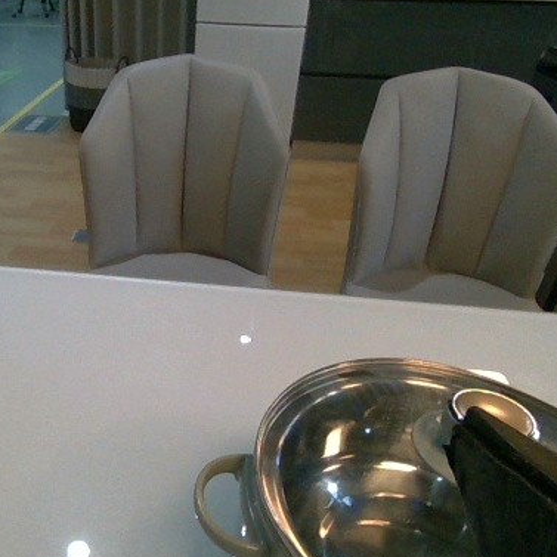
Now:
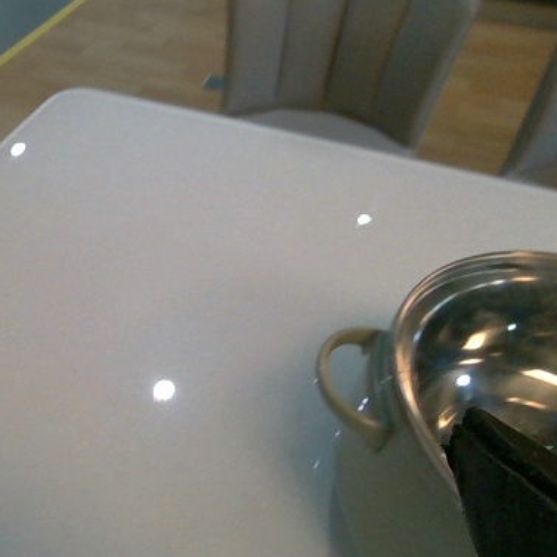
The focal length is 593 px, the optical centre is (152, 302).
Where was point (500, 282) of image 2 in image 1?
[334, 393]
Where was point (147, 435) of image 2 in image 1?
out of view
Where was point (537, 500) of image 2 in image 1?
on the gripper
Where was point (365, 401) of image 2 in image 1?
[244, 526]
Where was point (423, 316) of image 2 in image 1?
[281, 435]
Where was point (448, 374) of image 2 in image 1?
[317, 484]
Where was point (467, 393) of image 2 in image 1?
[339, 498]
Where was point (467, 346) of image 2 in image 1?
[325, 454]
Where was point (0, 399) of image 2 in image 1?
out of view
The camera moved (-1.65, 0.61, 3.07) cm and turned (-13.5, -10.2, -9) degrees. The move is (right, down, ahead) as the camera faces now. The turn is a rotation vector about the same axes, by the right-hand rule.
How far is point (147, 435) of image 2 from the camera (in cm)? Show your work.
Same point in image 1: out of view, so can't triangulate
Depth ≈ 45.0 cm
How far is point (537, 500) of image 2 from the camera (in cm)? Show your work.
Same point in image 1: it moves with the camera, so can't triangulate
Depth ≈ 8.0 cm
